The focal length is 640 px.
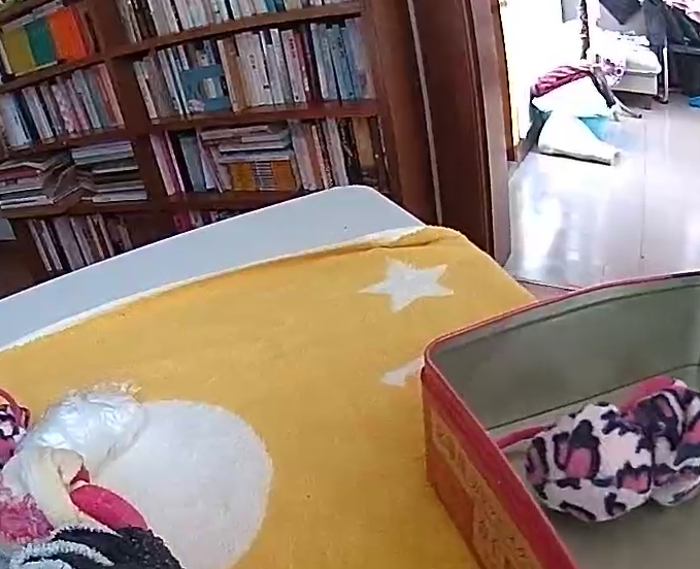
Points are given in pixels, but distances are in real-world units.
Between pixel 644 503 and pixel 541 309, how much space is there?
0.300ft

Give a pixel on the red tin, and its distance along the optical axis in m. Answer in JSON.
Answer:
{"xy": [479, 524], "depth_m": 0.206}

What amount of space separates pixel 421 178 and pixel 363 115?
0.23 meters

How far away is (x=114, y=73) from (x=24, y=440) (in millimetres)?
1728

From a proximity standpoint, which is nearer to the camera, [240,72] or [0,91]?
[240,72]

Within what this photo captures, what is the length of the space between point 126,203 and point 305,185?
64.1 cm

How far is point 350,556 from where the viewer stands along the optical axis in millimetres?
230

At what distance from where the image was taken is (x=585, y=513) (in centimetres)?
20.9

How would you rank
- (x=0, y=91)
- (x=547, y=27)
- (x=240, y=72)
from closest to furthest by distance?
(x=240, y=72), (x=0, y=91), (x=547, y=27)

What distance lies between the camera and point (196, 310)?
17.37 inches

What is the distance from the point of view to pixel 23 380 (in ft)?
1.32

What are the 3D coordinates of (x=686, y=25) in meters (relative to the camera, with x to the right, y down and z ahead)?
(2.315, -1.918, 3.666)

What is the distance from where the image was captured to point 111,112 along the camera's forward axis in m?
1.87

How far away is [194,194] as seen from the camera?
189.5 centimetres

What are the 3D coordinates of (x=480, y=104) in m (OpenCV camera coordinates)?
(0.345, -0.479, 1.590)

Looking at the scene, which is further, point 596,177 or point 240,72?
point 596,177

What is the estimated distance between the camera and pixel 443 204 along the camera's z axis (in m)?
1.76

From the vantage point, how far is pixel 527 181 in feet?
8.77
